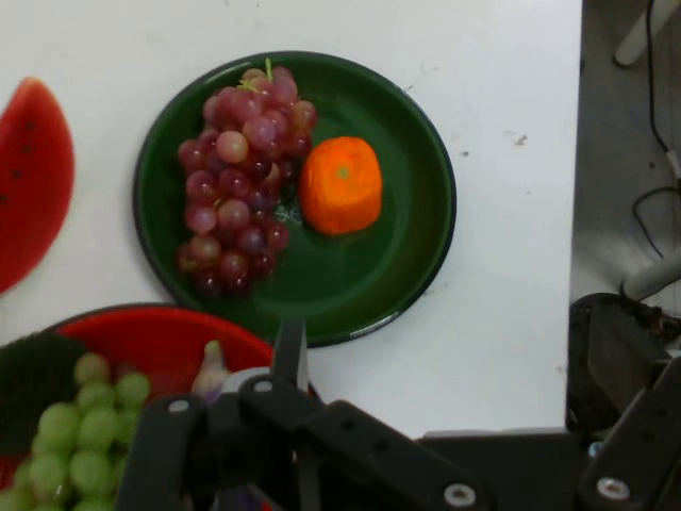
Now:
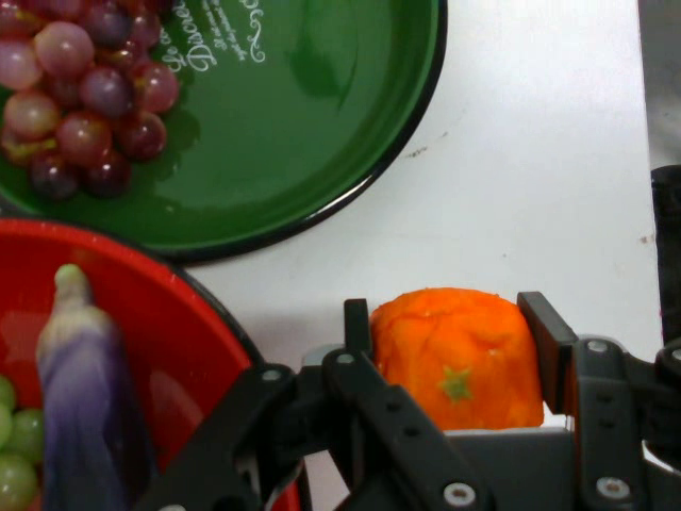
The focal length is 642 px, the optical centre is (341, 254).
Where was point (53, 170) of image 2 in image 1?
[210, 281]
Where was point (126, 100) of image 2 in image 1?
[261, 245]
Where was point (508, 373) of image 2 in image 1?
hidden
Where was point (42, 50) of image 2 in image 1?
[222, 214]
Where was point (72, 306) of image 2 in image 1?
[216, 366]
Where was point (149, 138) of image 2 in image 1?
[265, 266]
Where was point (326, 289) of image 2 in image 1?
[361, 374]
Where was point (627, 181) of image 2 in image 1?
[553, 330]
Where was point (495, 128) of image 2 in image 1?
[476, 285]
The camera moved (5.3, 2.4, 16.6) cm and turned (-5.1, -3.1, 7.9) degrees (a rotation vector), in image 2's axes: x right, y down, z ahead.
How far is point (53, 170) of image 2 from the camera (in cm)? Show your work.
In image 1: (210, 281)
Lens distortion: small
With the camera's turn undone = (210, 281) rotated by (5.1, 3.1, -7.9) degrees = (247, 239)
Shift in x = 247 - 53 = 194 px
Pixels from centre = 247 - 341 = -94 px
Depth = (focal length * move right - pixels from centre * move ahead) / shift = (642 * 5.3 - (-94) * 16.6) / 194 = (3402.6 - (-1560.4)) / 194 = 4963 / 194 = 25.6 cm
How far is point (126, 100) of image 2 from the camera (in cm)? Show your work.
In image 1: (261, 245)
Lens distortion: small
With the camera's turn undone = (261, 245) rotated by (5.1, 3.1, -7.9) degrees = (291, 197)
Shift in x = 291 - 126 = 165 px
Pixels from centre = 291 - 341 = -50 px
Depth = (focal length * move right - pixels from centre * move ahead) / shift = (642 * 5.3 - (-50) * 16.6) / 165 = (3402.6 - (-830)) / 165 = 4232.6 / 165 = 25.7 cm
